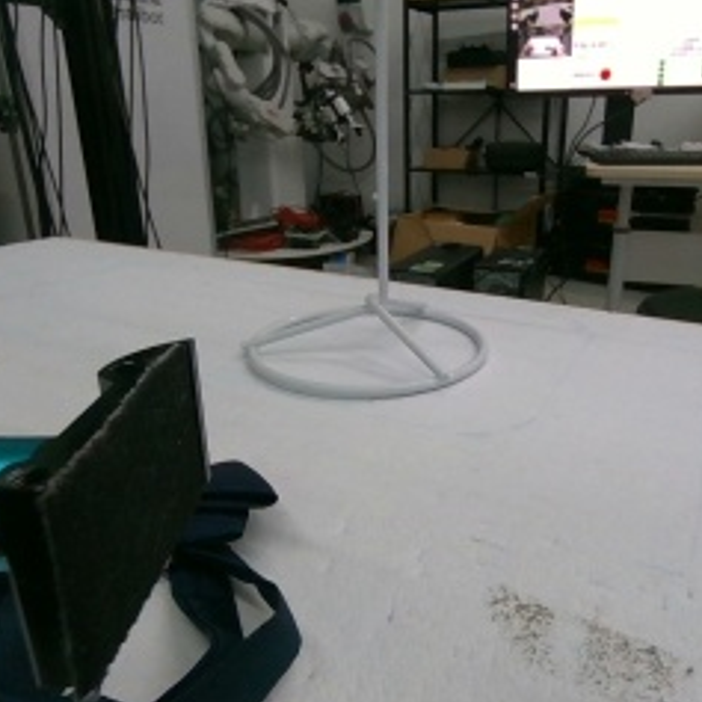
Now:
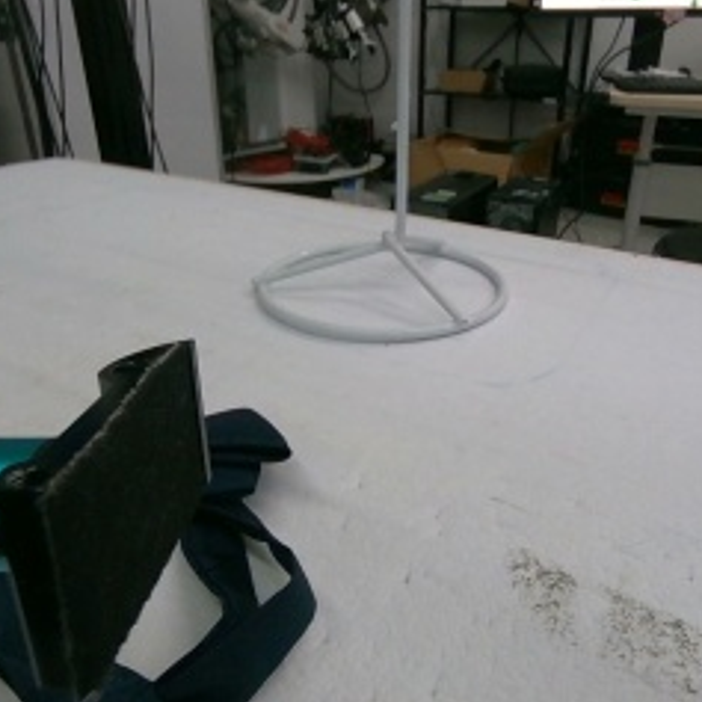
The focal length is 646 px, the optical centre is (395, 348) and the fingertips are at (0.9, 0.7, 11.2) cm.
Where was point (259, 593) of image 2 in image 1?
[245, 630]
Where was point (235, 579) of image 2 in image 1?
[223, 620]
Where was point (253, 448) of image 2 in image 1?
[241, 495]
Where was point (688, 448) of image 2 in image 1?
[662, 487]
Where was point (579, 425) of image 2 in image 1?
[556, 469]
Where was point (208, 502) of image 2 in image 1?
[196, 546]
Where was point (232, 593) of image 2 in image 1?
[219, 630]
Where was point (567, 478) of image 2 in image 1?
[545, 518]
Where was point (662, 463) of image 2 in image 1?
[636, 502]
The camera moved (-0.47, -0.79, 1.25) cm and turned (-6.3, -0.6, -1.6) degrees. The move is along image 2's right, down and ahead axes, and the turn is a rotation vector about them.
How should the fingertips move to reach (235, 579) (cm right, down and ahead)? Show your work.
Same point in image 1: (223, 620)
Lens distortion: small
Without the rotation = (223, 620) rotated by (6.3, 0.6, 1.6) degrees = (230, 535)
Disparity in y = 535 - 579 = -44 px
Pixels from centre = 535 - 348 = 187 px
Depth = (focal length * move down - pixels from centre * move ahead) / disparity = (646 * (-0.79) - 187 * 1.25) / (-44) = (-510.34 - 233.75) / (-44) = -744.09 / (-44) = 16.9 cm
Right of the camera = (x - centre x) * depth / focal length = (235 - 395) * 16.9 / 646 = -4.2 cm
Down from the camera = (y - centre y) * depth / focal length = (579 - 348) * 16.9 / 646 = 6.0 cm
Offset = (right, down, depth) - fingertips = (-4.2, 6.0, 16.9) - (0.9, 0.7, 11.2) = (-5.1, 5.3, 5.7) cm
Would closing now pinch that exact spot? no
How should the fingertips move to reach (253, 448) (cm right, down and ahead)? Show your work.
Same point in image 1: (241, 495)
Lens distortion: small
Without the rotation = (241, 495) rotated by (6.3, 0.6, 1.6) degrees = (248, 417)
Disparity in y = 417 - 448 = -31 px
Pixels from centre = 417 - 348 = 69 px
Depth = (focal length * move down - pixels from centre * move ahead) / disparity = (646 * (-0.79) - 69 * 1.25) / (-31) = (-510.34 - 86.25) / (-31) = -596.59 / (-31) = 19.2 cm
Right of the camera = (x - centre x) * depth / focal length = (253 - 395) * 19.2 / 646 = -4.2 cm
Down from the camera = (y - centre y) * depth / focal length = (448 - 348) * 19.2 / 646 = 3.0 cm
Offset = (right, down, depth) - fingertips = (-4.2, 3.0, 19.2) - (0.9, 0.7, 11.2) = (-5.1, 2.3, 8.0) cm
Would closing now pinch that exact spot? no
